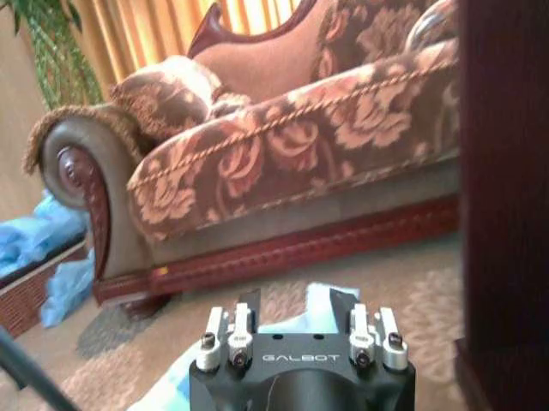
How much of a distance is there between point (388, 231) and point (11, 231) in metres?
1.715

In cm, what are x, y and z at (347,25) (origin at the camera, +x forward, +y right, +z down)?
(122.0, 31.0, -61.2)

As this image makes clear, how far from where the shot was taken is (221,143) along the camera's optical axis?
791 mm

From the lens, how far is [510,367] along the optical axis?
48.3 cm

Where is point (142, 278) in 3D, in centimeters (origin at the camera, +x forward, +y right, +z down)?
(100.8, -48.8, 18.6)

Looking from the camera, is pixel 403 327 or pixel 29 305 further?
pixel 29 305

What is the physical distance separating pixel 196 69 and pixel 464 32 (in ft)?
3.820

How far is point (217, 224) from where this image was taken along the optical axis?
3.000 ft

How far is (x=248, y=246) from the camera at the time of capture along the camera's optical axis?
932 millimetres

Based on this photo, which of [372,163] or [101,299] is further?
[101,299]

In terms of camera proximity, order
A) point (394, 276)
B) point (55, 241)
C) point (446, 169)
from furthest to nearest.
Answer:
point (55, 241) → point (394, 276) → point (446, 169)

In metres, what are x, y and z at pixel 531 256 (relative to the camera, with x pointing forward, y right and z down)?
(0.457, 0.419, 0.057)

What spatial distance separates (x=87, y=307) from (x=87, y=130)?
731 mm

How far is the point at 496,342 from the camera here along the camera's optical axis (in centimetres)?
51.1

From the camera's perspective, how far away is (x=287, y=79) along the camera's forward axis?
150.2 centimetres

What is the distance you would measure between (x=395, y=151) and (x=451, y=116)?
0.475 ft

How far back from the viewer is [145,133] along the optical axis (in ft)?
3.048

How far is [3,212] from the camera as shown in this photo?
2074mm

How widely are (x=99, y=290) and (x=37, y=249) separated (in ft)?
1.822

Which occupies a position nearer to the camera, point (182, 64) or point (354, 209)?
point (354, 209)

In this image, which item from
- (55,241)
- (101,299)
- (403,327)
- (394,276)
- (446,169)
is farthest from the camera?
(55,241)

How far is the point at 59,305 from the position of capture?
126.1 cm

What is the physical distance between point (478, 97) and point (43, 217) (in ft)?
5.951
